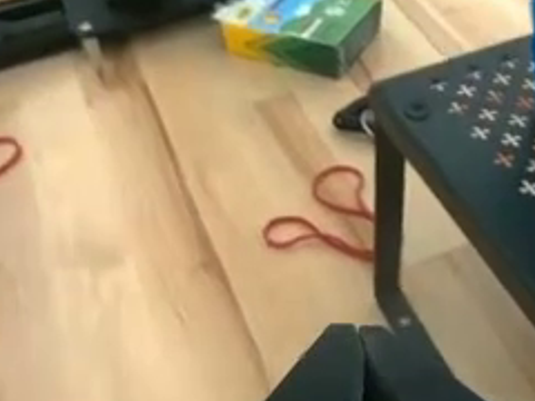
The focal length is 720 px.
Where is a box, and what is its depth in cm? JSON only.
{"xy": [302, 25], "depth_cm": 51.7}
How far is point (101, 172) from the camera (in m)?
0.471
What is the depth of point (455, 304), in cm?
37.7
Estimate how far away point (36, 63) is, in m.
0.561
